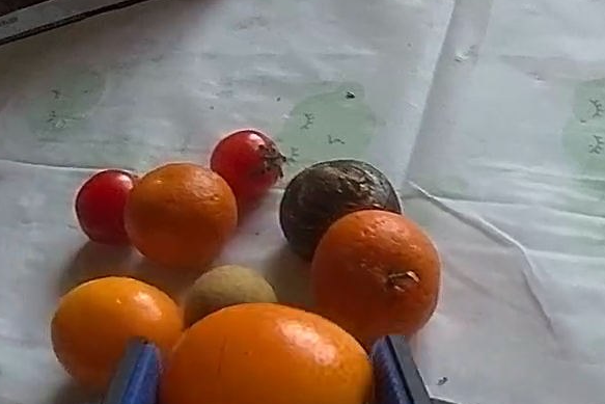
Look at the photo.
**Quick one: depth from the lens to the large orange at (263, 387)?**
Looks like 10.5 centimetres.

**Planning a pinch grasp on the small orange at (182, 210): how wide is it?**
4.0 centimetres wide.

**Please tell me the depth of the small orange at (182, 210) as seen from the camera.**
It's about 21.7 centimetres away.

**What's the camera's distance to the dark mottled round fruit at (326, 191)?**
It's about 21.0 centimetres away.

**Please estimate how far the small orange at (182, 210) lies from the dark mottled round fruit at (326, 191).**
It comes to 4.9 centimetres.

